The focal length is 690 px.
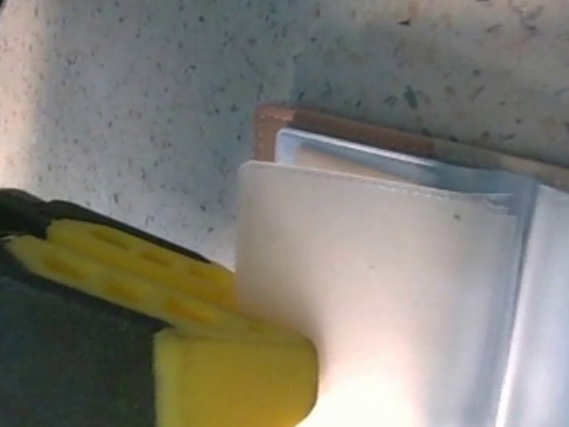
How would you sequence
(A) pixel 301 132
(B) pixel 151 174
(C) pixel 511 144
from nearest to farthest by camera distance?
1. (C) pixel 511 144
2. (A) pixel 301 132
3. (B) pixel 151 174

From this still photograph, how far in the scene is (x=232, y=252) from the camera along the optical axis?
0.216 meters

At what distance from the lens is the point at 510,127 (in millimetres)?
134

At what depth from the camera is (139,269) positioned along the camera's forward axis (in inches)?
5.69

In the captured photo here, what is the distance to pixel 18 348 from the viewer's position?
11.2cm

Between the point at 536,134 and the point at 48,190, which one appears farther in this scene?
the point at 48,190

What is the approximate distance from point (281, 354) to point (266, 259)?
0.021 m

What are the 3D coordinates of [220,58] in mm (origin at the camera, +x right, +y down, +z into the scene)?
(-19, -45, 206)

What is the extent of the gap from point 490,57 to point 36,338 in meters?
0.098

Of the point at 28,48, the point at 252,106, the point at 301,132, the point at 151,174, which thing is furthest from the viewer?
the point at 28,48

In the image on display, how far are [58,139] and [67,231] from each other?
176 mm

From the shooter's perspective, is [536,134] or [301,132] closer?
[536,134]

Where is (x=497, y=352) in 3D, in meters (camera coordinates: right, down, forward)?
(0.041, 0.027, 0.130)

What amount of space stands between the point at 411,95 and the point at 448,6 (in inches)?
0.80

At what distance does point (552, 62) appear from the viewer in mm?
125

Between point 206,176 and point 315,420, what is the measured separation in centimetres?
10.1

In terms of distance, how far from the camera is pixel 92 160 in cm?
28.7

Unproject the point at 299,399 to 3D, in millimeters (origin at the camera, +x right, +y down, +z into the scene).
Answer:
(3, 36, 132)

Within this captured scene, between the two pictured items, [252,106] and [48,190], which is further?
[48,190]

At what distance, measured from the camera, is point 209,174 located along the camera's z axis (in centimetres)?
21.9

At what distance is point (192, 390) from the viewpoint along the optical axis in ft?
0.365

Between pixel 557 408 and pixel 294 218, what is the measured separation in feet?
0.199

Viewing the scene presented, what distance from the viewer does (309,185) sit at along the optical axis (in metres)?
0.133
